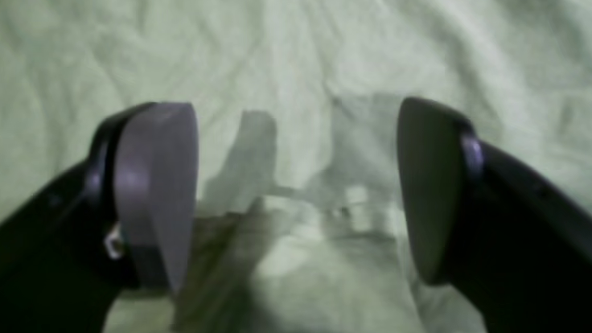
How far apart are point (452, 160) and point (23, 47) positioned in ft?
0.60

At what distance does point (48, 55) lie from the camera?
0.19 meters

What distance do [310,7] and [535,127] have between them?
12.1 centimetres

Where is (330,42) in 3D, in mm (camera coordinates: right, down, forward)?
(16, -57, 200)

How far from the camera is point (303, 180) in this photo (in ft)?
0.64

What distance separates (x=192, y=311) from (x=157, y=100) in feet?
0.30

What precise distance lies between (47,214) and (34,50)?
0.14 m

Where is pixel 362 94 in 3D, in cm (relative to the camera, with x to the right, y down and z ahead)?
(3.0, -3.3, 20.0)

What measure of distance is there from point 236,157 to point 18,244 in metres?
0.13

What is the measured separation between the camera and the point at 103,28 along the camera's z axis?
189 mm

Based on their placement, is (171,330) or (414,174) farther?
(171,330)

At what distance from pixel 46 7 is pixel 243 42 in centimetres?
8.6

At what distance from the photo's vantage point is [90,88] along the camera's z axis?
18.7 centimetres

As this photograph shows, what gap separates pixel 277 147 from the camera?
19.4 centimetres

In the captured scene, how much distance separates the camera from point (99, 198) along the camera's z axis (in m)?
0.08

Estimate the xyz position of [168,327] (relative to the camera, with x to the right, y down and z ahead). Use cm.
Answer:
(-5.2, 6.6, 18.3)

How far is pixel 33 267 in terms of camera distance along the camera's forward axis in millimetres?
66

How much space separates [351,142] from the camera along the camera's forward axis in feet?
0.65

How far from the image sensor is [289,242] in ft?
0.61

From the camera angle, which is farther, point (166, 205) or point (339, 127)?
point (339, 127)

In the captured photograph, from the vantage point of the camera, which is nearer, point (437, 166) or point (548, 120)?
point (437, 166)
